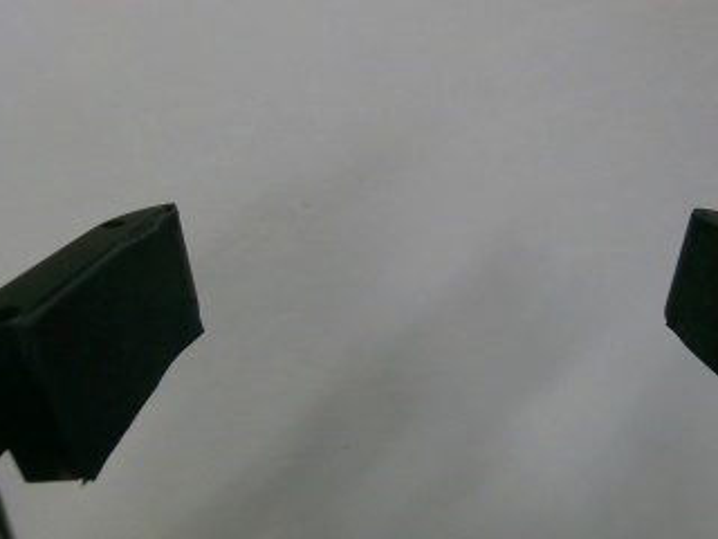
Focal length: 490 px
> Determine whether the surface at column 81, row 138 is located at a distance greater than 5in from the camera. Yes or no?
Yes
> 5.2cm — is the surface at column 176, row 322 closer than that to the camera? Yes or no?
No
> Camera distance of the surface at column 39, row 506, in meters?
0.145m or so.
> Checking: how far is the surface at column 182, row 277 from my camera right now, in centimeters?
The depth is 9.0cm.
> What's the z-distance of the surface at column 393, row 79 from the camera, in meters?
That's 0.210m.
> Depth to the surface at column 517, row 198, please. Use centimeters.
Approximately 17.9cm.
